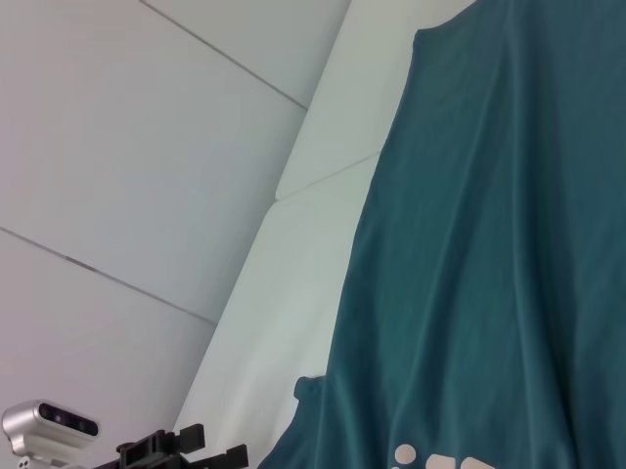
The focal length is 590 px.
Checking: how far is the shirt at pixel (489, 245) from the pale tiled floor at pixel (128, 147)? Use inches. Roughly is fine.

26 inches

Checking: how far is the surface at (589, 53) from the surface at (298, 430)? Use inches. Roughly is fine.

15 inches

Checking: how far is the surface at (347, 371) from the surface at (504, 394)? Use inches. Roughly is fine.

6 inches

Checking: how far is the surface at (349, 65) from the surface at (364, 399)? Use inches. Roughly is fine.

25 inches

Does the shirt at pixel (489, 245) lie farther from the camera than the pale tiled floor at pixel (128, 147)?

Nope.

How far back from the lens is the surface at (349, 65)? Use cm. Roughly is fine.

94 centimeters.

